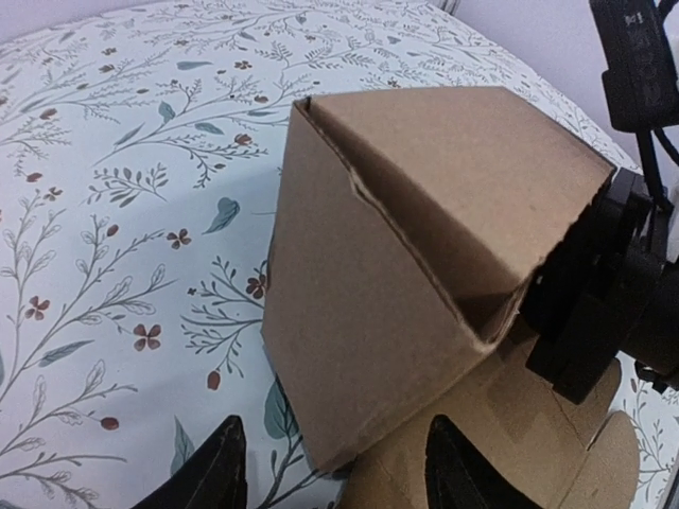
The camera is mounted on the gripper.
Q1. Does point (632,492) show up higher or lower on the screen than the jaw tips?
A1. lower

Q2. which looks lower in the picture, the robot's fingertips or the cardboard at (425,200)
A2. the robot's fingertips

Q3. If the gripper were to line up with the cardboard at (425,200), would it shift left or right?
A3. right

